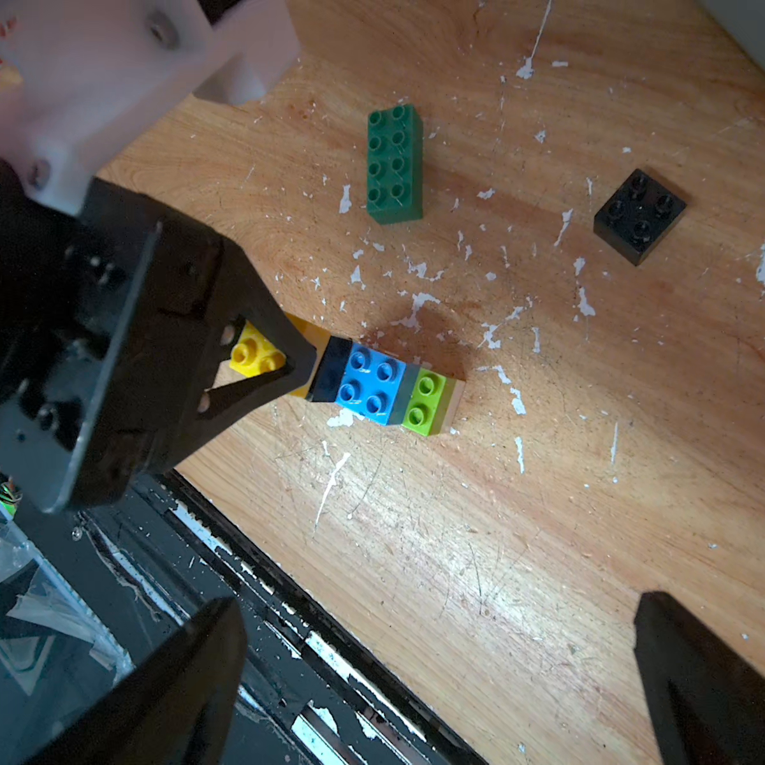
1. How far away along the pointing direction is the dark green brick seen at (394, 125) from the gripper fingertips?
25 centimeters
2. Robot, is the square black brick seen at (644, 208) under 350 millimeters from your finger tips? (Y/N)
Y
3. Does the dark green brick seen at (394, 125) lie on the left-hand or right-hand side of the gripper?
left
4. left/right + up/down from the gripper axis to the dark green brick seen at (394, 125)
left 3 centimeters; up 10 centimeters
